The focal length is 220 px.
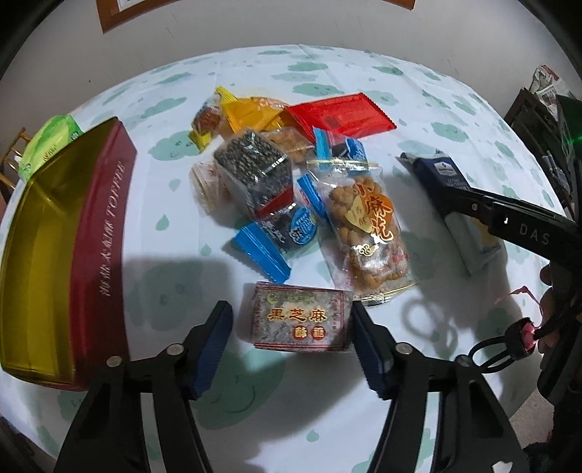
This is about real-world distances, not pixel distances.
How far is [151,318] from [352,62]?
0.496 m

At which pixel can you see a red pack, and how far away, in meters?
(338, 112), 0.185 meters

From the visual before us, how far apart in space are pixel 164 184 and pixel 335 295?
0.535ft

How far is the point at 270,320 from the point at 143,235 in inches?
4.71

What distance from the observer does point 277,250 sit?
0.419 feet

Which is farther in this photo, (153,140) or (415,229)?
(153,140)

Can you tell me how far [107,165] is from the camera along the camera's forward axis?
12.6 centimetres

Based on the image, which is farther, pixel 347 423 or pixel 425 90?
pixel 425 90

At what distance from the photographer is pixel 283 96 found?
0.228 m

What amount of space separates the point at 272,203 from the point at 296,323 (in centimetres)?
6.2

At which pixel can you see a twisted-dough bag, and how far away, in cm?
(367, 233), 12.5 cm

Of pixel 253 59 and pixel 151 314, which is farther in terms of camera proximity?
pixel 253 59

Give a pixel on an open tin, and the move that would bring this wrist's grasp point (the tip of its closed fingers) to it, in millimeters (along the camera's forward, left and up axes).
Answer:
[98,236], offset (-22, 127, 42)

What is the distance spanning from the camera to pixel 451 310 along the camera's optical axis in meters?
0.127

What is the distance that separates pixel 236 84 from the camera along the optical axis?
245mm

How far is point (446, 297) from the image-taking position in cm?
13.2

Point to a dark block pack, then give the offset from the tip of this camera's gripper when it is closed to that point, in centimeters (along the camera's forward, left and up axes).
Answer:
(254, 174), offset (-3.2, 1.6, 6.8)

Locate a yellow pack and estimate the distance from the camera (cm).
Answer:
[251, 112], 17.6 cm

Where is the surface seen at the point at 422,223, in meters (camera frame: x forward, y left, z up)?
(0.157, -0.107, 0.019)

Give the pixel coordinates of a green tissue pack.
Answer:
(51, 142)

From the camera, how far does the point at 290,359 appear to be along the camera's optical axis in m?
0.115

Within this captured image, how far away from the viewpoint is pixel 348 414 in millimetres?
101

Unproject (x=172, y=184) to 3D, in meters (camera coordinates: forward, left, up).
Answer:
(0.166, 0.099, 0.053)
